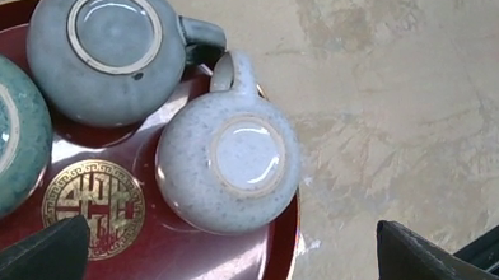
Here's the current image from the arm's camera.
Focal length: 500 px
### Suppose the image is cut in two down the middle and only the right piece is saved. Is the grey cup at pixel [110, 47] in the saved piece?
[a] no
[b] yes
a

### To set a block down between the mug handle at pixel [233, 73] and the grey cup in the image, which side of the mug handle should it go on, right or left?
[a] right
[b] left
b

